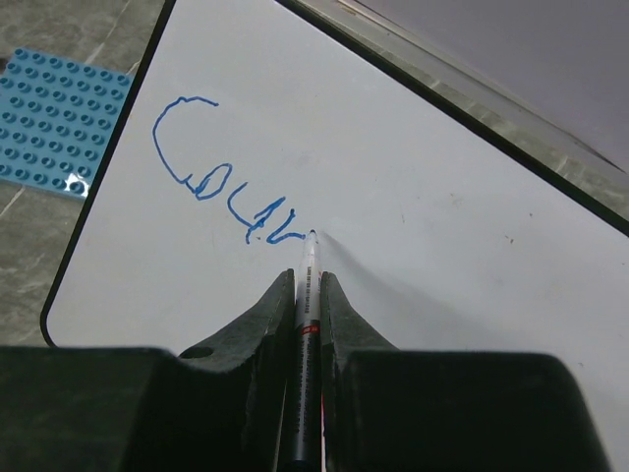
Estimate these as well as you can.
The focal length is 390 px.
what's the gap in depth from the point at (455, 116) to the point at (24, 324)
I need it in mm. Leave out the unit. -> 139
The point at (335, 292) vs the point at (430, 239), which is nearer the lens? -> point at (335, 292)
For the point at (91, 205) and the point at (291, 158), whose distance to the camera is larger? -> point at (91, 205)
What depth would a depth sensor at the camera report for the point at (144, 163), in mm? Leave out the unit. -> 224
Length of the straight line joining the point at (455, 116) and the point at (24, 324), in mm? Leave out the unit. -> 365
